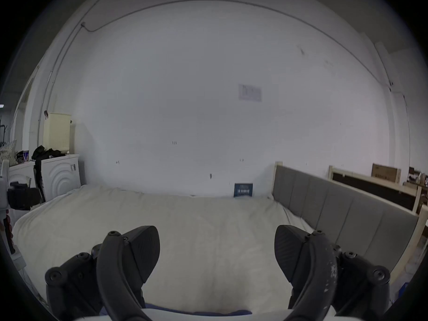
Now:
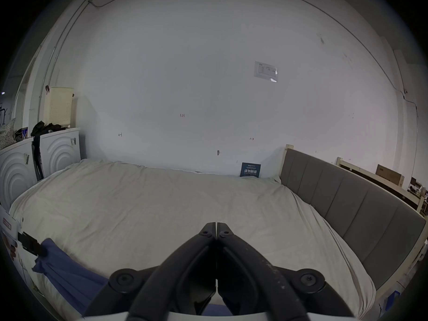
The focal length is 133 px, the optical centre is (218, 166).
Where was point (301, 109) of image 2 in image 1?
[287, 125]
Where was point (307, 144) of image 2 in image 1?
[297, 158]
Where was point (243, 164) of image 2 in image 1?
[236, 184]
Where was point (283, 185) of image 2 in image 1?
[276, 201]
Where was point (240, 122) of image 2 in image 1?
[229, 145]
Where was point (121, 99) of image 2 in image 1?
[117, 128]
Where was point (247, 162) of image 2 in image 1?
[239, 182]
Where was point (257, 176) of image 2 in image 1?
[250, 195]
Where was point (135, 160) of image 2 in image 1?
[133, 186]
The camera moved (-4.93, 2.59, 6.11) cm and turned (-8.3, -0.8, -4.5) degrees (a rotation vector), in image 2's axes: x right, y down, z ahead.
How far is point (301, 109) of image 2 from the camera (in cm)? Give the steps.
Match in image 1: (287, 125)
Lens distortion: too large to triangulate
Depth ~ 102.8 cm
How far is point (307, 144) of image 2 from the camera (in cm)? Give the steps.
Match in image 1: (297, 158)
Lens distortion: too large to triangulate
Depth ~ 112.5 cm
